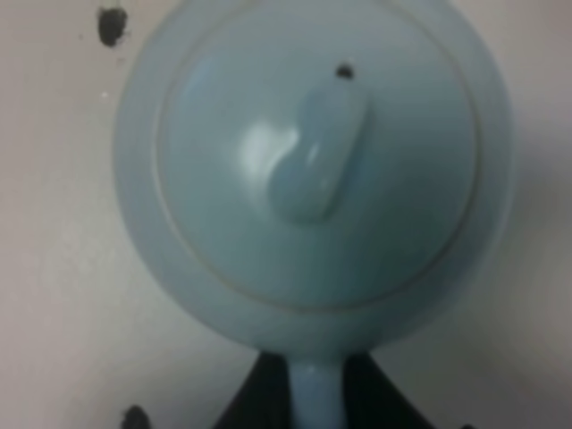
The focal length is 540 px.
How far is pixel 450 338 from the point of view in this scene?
16.6 centimetres

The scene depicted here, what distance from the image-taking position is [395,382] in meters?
0.165

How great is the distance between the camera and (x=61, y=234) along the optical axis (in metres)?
0.158

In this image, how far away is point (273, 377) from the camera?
0.101 m

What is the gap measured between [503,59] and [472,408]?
0.352 feet

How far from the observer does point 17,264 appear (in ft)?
0.517

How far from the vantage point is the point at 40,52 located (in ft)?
0.521

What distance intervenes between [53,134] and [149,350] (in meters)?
0.069

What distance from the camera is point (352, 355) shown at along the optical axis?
0.113 m

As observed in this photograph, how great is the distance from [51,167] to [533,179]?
0.144 meters

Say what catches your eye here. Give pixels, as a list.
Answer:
- oblong knob (317,162)
- handle (314,394)
- lid (402,179)

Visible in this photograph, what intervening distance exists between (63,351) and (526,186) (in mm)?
146

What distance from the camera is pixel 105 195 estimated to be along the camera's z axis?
159 mm

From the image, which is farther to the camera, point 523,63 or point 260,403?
point 523,63

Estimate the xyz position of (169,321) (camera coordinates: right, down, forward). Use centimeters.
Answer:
(-3.5, 3.1, 16.0)

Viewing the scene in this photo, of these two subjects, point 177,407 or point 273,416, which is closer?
point 273,416

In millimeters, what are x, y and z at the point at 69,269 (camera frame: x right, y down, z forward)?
(-63, 15, 158)
